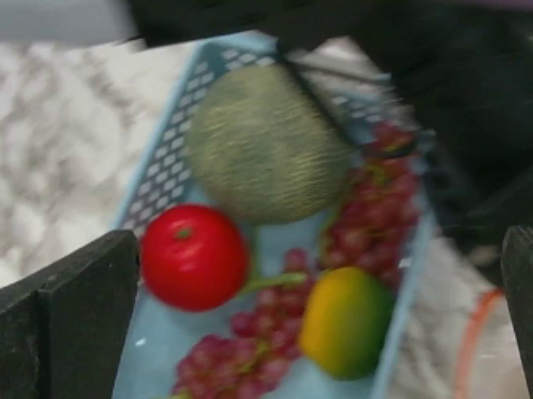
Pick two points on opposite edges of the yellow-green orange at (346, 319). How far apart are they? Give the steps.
Real size ≈ 7.1 cm
Opposite edges: (330, 375), (361, 270)
Apparent size = √((361 − 330)² + (375 − 270)²) = 109 px
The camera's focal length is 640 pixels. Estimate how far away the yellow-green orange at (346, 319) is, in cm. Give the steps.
Distance from the camera = focal length × real size ÷ apparent size = 640 × 7.1 ÷ 109 = 41.7 cm
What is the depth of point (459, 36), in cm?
21.3
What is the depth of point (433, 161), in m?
0.278
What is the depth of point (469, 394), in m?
0.456
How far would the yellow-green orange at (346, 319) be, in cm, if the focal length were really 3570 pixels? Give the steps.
Distance from the camera = focal length × real size ÷ apparent size = 3570 × 7.1 ÷ 109 = 232.5 cm
